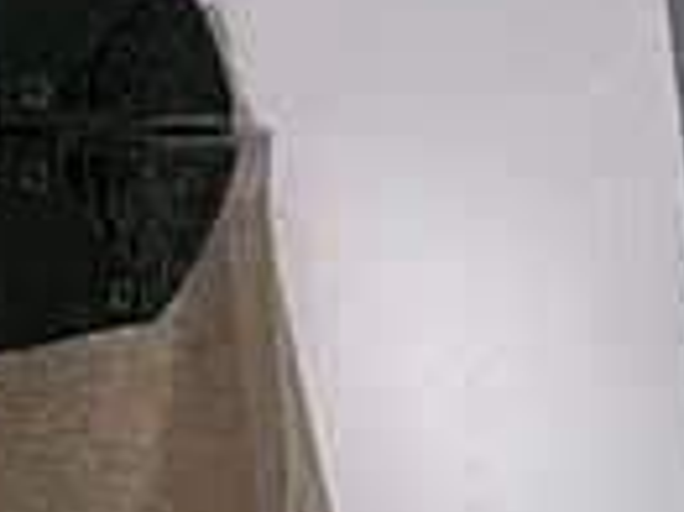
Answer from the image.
Camera-to-pixel (201,373) range?
Answer: 31.9 cm
distance camera pixel (295,488)
Answer: 34.8 cm
please estimate depth for pixel (639,159)
Answer: 43.5 cm
Which of pixel (331,394) or pixel (613,472) is the shorter distance from the camera?
Answer: Pixel (331,394)
